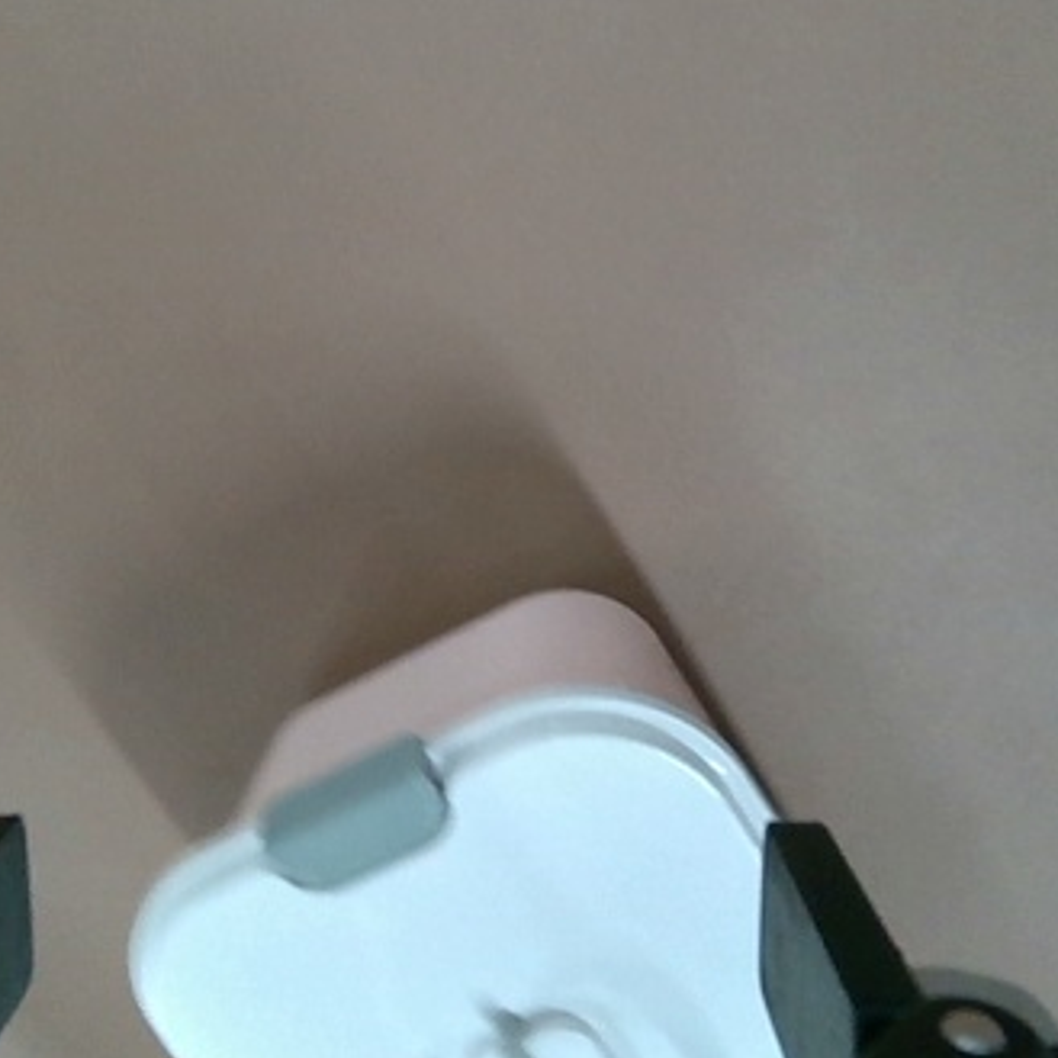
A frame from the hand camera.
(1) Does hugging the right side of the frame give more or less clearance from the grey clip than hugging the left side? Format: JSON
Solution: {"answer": "more"}
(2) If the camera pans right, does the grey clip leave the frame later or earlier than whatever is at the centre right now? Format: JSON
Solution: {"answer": "earlier"}
